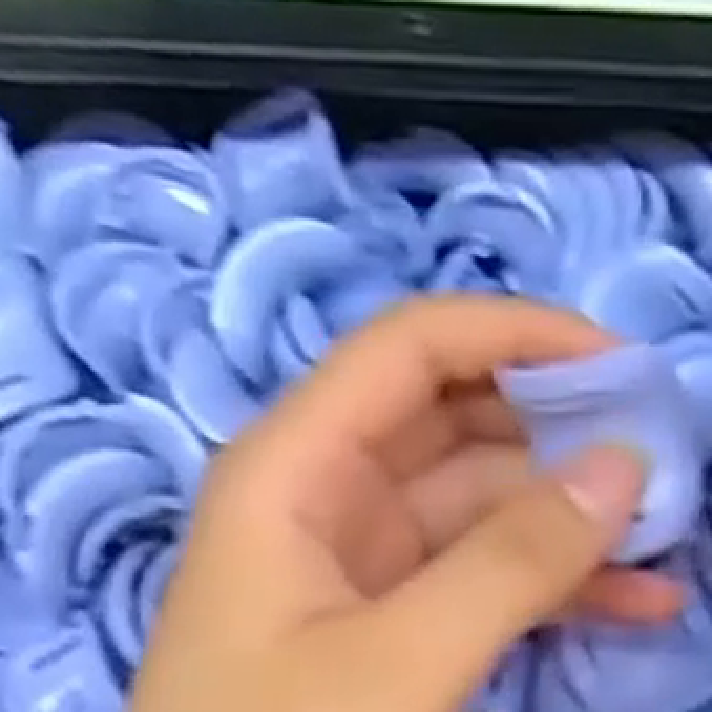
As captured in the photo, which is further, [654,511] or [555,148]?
[555,148]

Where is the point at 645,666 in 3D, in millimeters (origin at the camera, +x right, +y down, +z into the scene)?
(62, 67, 318)

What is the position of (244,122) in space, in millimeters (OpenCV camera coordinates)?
(-24, -51, 346)

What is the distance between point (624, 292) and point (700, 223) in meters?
0.03

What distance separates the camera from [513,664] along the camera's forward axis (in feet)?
1.09

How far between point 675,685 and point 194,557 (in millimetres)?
118

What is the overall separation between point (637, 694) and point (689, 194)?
0.11 meters

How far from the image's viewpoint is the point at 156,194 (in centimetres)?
34.9

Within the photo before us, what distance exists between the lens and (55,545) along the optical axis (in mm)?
315

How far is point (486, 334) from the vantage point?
264mm

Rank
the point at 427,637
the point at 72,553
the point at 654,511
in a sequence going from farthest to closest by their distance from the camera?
the point at 72,553 → the point at 654,511 → the point at 427,637

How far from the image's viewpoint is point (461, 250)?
349 mm

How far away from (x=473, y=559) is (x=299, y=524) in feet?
0.10

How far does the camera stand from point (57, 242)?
0.35 meters

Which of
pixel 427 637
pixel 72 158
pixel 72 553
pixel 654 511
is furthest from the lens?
pixel 72 158

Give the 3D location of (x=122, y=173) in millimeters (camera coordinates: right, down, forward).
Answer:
(-51, -40, 347)

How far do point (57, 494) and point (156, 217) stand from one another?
2.75 inches

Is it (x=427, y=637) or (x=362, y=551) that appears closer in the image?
(x=427, y=637)

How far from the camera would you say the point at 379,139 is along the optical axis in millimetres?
353

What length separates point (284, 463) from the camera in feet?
0.83

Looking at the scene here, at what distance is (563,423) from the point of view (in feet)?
0.87

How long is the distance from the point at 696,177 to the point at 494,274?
2.04 inches
